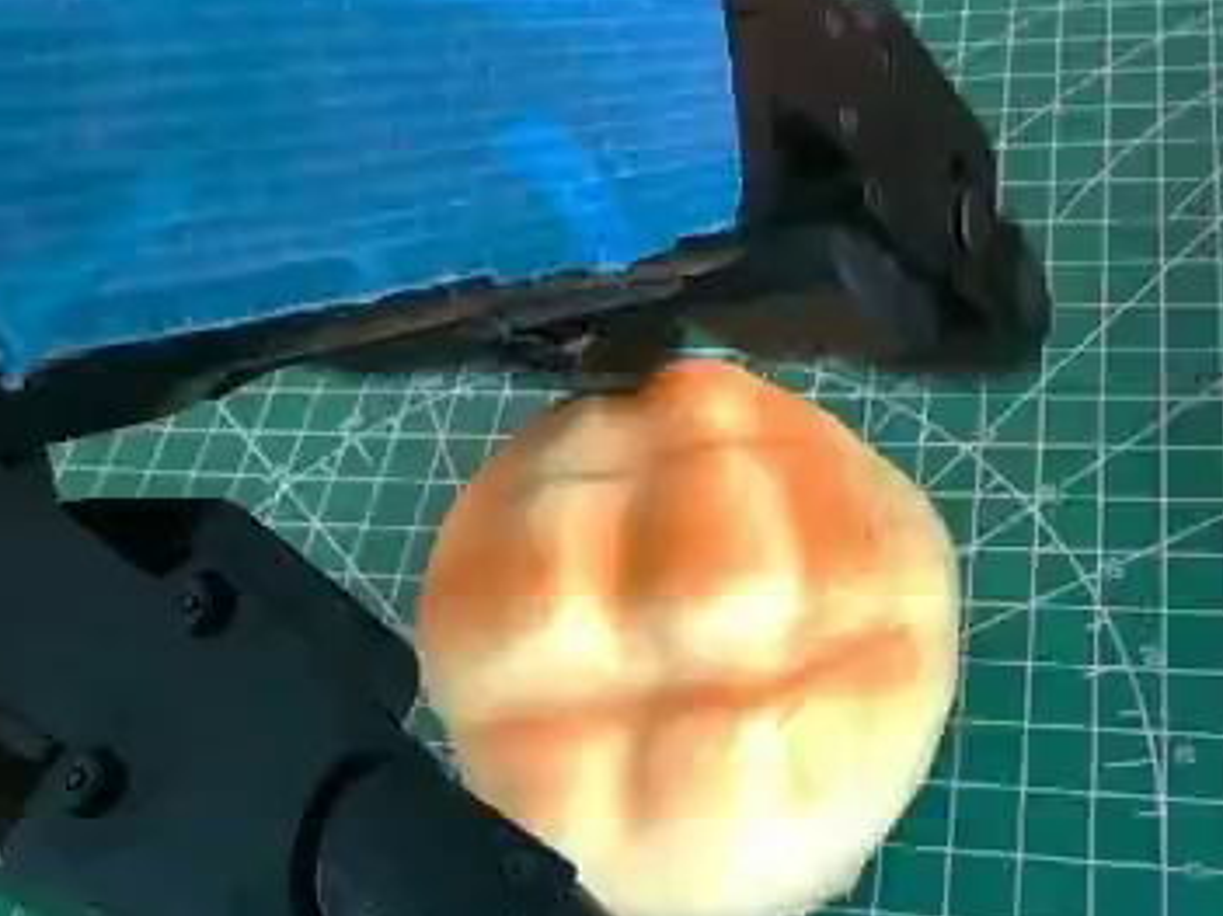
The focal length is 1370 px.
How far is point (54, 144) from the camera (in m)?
0.070
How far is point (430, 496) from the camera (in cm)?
24.1
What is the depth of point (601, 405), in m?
0.189
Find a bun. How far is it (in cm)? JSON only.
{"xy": [691, 639], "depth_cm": 16.6}
